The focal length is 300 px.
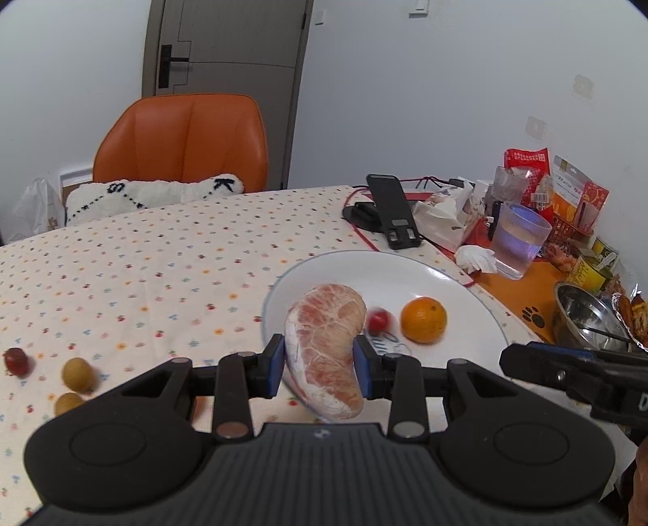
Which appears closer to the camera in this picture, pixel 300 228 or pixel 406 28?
pixel 300 228

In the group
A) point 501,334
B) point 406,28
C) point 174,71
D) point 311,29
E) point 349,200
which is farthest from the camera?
point 311,29

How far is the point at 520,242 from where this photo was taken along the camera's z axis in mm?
364

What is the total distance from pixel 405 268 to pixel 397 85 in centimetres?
98.7

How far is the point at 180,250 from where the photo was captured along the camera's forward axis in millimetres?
328

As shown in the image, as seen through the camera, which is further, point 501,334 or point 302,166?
point 302,166

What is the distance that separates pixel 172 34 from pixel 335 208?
1393mm

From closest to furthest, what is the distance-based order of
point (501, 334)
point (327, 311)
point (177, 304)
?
point (327, 311)
point (501, 334)
point (177, 304)

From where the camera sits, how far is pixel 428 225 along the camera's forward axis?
43.5 cm

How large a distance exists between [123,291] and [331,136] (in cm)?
134.0

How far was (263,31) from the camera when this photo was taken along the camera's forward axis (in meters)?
1.215

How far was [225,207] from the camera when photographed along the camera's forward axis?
1.434ft

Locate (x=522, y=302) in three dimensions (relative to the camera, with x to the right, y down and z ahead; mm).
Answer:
(276, 43, 347)

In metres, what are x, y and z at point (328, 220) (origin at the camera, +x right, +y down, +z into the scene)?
(0.011, -0.075, 0.440)

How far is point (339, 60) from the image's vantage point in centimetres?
118.5

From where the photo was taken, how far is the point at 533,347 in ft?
0.410

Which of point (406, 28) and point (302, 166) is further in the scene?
point (302, 166)

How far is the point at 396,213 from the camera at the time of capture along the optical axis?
0.417 m

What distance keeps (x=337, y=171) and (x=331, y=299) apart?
4.333ft

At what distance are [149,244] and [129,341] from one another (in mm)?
158

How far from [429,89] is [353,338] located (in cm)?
102.7

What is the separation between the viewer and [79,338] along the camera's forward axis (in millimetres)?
197

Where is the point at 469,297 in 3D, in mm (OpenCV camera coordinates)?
(145, 26, 269)
